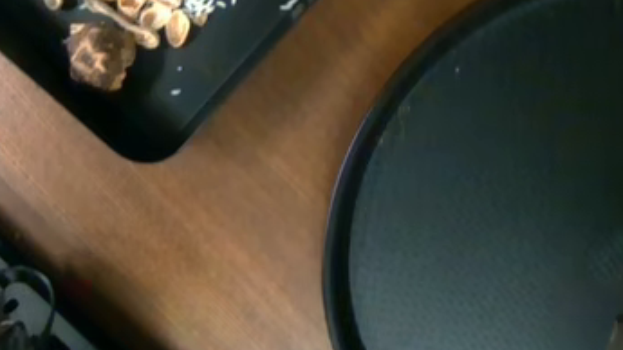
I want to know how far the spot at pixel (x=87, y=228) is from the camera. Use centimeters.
Somewhere near 36 centimeters.
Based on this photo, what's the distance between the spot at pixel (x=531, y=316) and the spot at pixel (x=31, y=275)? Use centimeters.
Roughly 30 centimeters in a straight line.
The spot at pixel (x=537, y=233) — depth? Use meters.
Roughly 0.35 meters from the viewpoint.
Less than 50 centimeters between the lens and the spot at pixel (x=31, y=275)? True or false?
True.
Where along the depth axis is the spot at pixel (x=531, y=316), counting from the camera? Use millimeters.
That's 364 millimeters.
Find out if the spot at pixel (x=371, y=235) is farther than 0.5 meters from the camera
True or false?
False.
